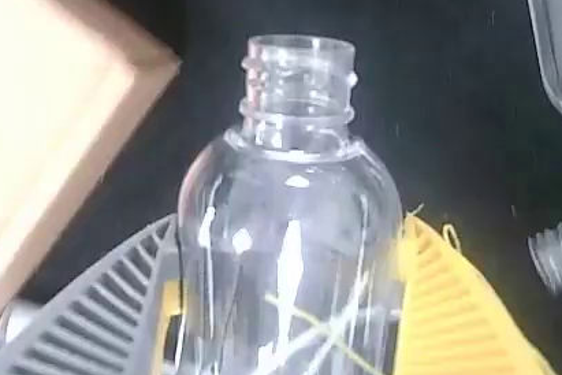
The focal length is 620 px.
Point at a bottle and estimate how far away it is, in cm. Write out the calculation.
Location: (291, 215)
Edges: (181, 256), (392, 259)
Size in the image = √((392 − 181)² + (259 − 256)²) = 211 px
Physical size ≈ 4.0 cm
Depth = focal length × physical size ÷ size in the image = 620 × 4.0 ÷ 211 = 11.8 cm
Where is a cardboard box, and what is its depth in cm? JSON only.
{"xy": [0, 82], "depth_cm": 29.4}
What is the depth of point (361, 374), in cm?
11.7
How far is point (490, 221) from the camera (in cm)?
25.0
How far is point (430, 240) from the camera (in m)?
0.12
